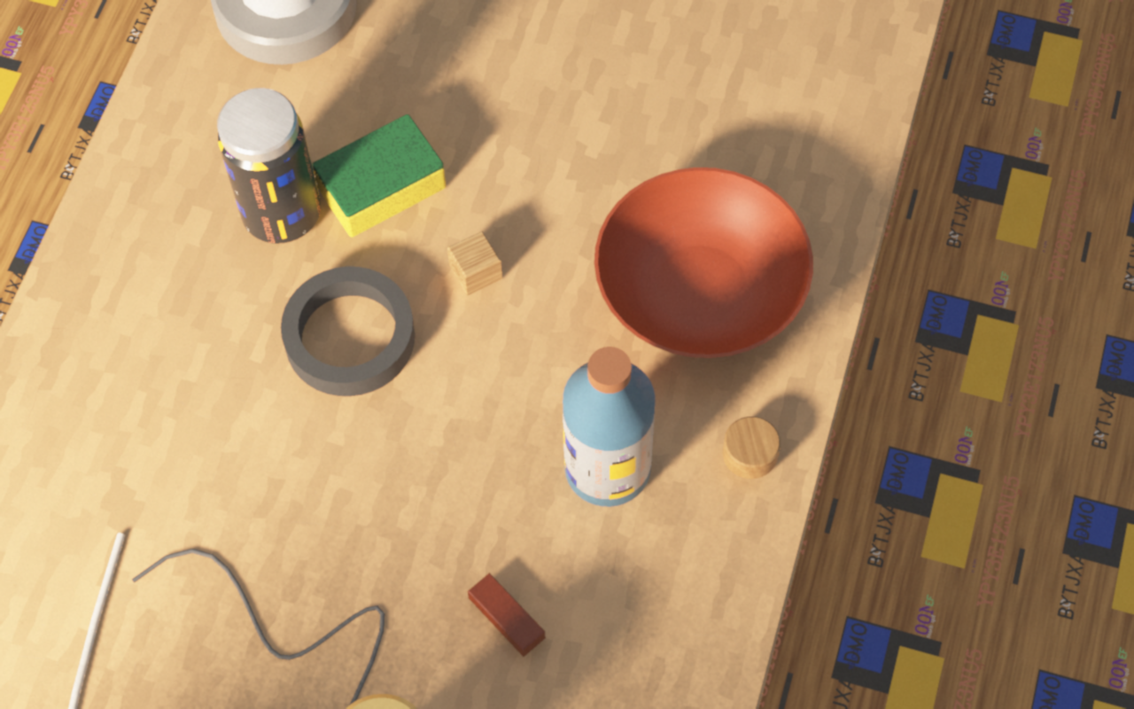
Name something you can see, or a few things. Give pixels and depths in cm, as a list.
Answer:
- block (506, 614): 145.5 cm
- cylinder (751, 447): 150.6 cm

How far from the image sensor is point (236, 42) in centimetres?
168.8

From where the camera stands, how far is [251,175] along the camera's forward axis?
1.521 metres

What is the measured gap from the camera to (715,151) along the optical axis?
1.655 m

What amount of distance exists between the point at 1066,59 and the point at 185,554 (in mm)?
1390

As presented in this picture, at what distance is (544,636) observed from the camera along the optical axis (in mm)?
1459

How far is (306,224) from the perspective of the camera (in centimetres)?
160.7

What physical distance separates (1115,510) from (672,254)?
79.3 centimetres

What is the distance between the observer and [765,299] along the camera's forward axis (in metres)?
1.581

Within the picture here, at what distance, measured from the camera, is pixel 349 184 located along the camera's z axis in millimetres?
1601

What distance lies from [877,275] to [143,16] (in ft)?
3.149

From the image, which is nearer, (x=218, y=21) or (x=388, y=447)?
(x=388, y=447)

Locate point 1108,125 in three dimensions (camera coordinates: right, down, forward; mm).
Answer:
(648, -274, 2385)

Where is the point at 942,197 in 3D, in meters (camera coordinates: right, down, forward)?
(0.441, -0.185, 2.342)

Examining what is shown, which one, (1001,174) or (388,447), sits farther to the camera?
(1001,174)

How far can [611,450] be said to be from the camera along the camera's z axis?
141.9cm

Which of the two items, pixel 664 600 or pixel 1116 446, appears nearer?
pixel 664 600

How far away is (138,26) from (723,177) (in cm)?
112.3
